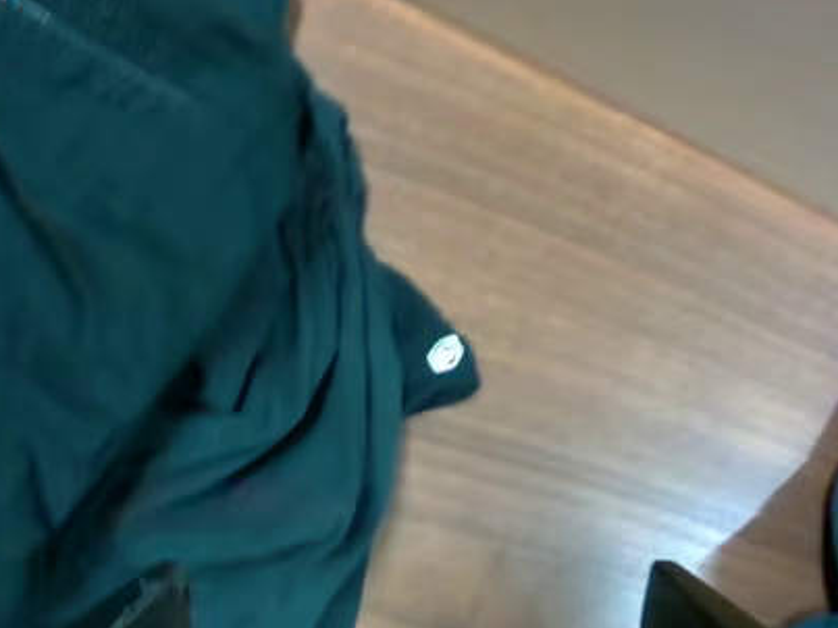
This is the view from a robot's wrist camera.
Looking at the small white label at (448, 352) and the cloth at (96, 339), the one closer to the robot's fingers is the cloth.
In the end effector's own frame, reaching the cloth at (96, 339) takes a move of 108 mm left, 22 mm down and 131 mm forward.
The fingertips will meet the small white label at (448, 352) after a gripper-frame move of 13 mm right, 83 mm down and 248 mm forward.
